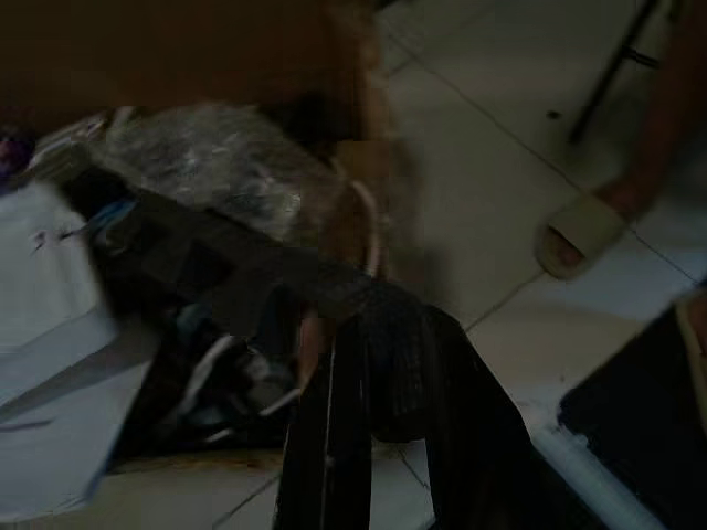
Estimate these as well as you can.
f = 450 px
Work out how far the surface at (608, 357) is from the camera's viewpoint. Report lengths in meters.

The distance between the lens and the surface at (608, 357) is 0.74 m.

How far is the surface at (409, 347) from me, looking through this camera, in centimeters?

The camera sees the surface at (409, 347) at a depth of 9 cm.

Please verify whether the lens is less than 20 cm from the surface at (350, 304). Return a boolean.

true

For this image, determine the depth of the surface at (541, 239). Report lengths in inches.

The camera sees the surface at (541, 239) at a depth of 33 in.

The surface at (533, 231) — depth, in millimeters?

From the viewpoint of this photo, the surface at (533, 231) is 843 mm away.

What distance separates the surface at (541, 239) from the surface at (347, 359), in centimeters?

The straight-line distance between the surface at (541, 239) and the surface at (347, 359) is 83 cm.

